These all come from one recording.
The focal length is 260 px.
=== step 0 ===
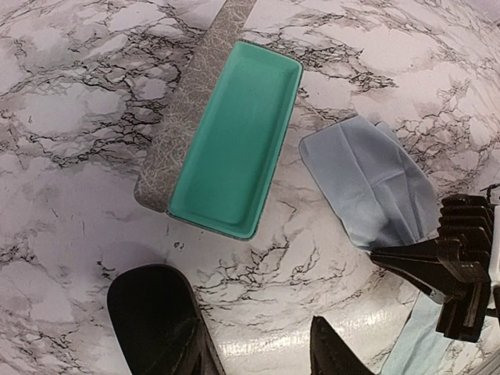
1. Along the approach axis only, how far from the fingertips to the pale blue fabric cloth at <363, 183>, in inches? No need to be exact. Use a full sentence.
Along the gripper's pointing direction, the pale blue fabric cloth at <363, 183> lies ahead of the fingertips by 6 inches.
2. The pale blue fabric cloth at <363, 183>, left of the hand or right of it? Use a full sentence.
The lateral correction needed for the pale blue fabric cloth at <363, 183> is to the right.
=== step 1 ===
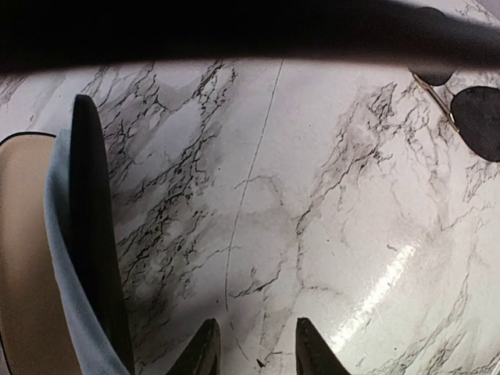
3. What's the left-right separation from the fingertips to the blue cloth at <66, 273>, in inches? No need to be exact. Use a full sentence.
Laterally, the blue cloth at <66, 273> lies away from the gripper tips by 3 inches to the left.
